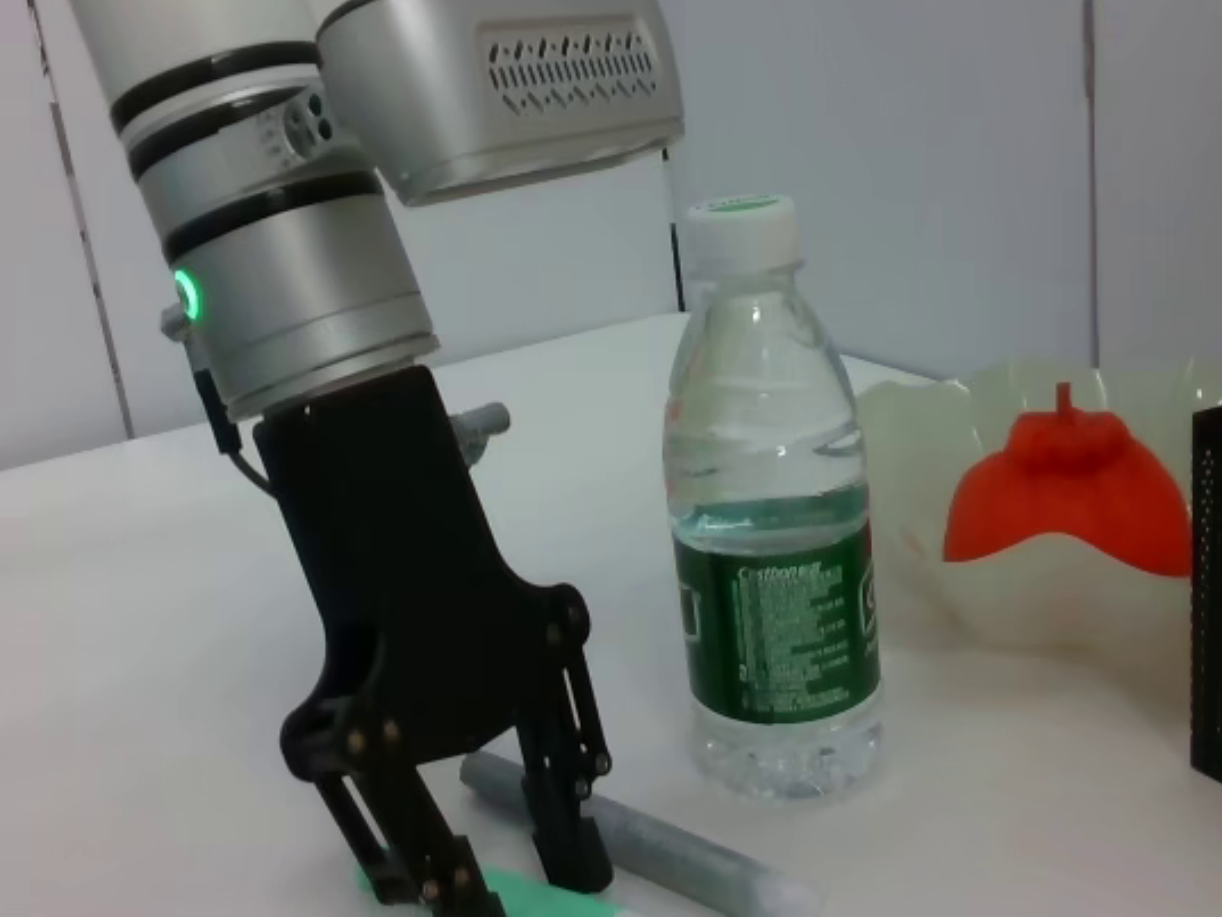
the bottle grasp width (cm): 5.8
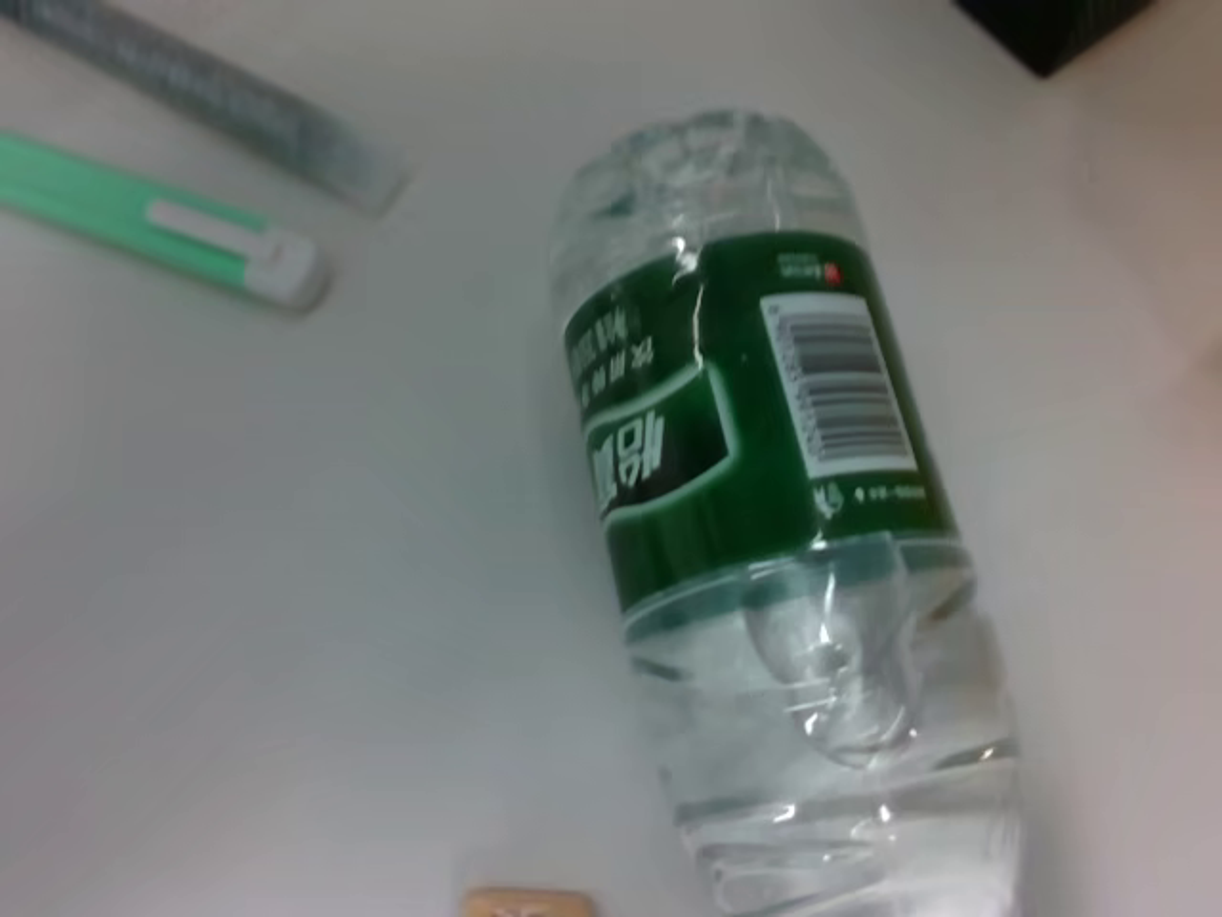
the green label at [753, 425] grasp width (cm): 5.4
